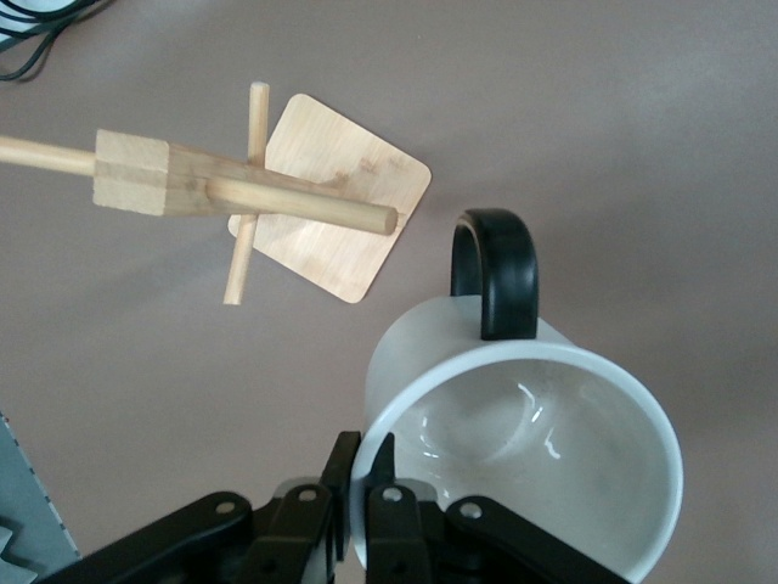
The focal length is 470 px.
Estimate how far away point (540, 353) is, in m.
0.125
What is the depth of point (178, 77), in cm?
47.9
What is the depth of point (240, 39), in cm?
46.9
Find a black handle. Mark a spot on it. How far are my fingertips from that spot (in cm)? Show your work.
Where the fingertips would meet: pixel (363, 475), depth ≈ 16.4 cm
Black handle: pixel (494, 267), depth ≈ 12.7 cm
Forward = object depth − fingertip depth = 12.7 − 16.4 = -3.7 cm
Right of the fingertips ≈ 3.8 cm
Down from the fingertips ≈ -7.0 cm
Total distance = √(forward² + right² + down²) = √((-3.7)² + 3.8² + (-7.0)²) = 8.8 cm
